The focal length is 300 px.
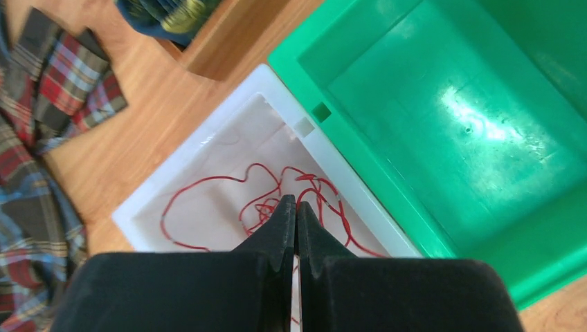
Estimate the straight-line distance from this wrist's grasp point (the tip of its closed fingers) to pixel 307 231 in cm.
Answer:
4.9

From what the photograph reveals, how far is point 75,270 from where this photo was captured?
269mm

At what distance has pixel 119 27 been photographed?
23.8 cm

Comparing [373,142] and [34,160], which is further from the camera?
[34,160]

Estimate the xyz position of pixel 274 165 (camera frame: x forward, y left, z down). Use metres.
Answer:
(0.215, 0.017, -0.002)

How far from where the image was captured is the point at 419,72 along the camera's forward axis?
0.18 meters

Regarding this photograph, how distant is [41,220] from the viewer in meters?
0.26

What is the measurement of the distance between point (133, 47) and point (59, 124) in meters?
0.10

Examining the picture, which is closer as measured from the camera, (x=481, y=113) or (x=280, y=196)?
(x=481, y=113)

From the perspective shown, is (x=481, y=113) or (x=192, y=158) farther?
(x=481, y=113)

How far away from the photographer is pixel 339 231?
8.22 inches

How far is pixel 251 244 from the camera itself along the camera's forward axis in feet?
0.29

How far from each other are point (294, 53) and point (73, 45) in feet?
0.72

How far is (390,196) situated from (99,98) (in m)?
0.25

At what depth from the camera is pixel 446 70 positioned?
0.594 ft

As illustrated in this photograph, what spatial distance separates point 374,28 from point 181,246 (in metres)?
0.17

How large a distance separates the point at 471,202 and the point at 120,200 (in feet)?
0.90

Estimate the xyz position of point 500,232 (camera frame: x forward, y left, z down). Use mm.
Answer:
(183, -124, 39)

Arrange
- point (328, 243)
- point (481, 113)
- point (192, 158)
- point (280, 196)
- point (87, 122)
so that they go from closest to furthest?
point (328, 243), point (192, 158), point (481, 113), point (280, 196), point (87, 122)

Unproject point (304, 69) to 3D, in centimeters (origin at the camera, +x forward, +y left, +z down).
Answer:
(13.0, -0.2, -4.3)

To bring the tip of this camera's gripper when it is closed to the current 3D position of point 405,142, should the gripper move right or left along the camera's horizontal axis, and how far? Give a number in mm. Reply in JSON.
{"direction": "right", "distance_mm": 69}

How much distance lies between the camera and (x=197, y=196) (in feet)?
0.66

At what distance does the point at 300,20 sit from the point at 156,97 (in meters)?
0.13

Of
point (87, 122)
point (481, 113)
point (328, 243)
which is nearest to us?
point (328, 243)

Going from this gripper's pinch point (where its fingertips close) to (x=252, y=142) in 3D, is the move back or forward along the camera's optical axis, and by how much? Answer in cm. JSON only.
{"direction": "forward", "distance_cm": 4.3}

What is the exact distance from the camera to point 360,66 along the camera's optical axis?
0.19 metres

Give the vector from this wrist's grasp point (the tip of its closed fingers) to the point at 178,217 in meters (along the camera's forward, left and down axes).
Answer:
(0.033, 0.073, 0.011)
